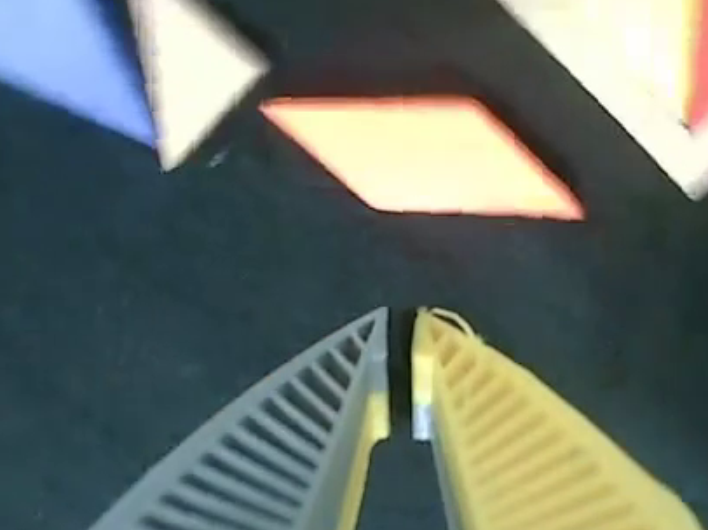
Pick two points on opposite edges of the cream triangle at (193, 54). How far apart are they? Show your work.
Physical span ≈ 2.6 cm
Edge pixels: (141, 65), (250, 43)
Span in the image = √((250 - 141)² + (65 - 43)²) = 111 px
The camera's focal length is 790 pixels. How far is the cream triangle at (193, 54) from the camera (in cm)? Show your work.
Distance from the camera = focal length × physical span / span in the image = 790 × 2.6 / 111 = 18.5 cm
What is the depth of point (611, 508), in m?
0.088
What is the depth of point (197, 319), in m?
0.210
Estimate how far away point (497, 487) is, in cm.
9.4
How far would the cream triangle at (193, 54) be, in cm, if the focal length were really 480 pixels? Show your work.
Distance from the camera = focal length × physical span / span in the image = 480 × 2.6 / 111 = 11.2 cm
